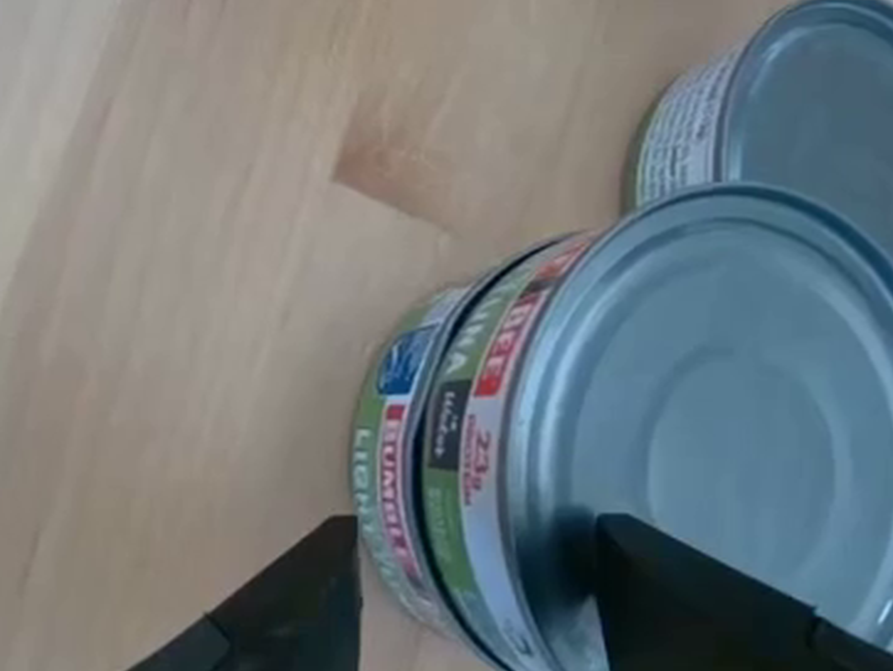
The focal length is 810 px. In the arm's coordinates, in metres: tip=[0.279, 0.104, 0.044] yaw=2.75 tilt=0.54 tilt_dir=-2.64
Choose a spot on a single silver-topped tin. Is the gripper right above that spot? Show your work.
Single silver-topped tin: at (830, 134)
Where the gripper would land: (472, 561)
Offset right in the image ≈ 0.097 m
Offset up in the image ≈ 0.083 m
Image right, in the arm's axes = (cos(yaw), sin(yaw)) = (cos(2.75), sin(2.75)) = (-0.924, 0.382)
Image up, in the arm's axes = (-sin(yaw), cos(yaw)) = (-0.382, -0.924)
Move = offset right × image right + offset up × image up = 0.097 × (-0.924, 0.382) + 0.083 × (-0.382, -0.924) = (-0.121, -0.040) m
Target = tip + move = (0.279, 0.104) + (-0.121, -0.040) = (0.158, 0.064) m
Length of the move = √((-0.121)² + (-0.040)²) = 0.127 m
Lined up (within 0.02 m)? 0.127 ≥ 0.02, so no
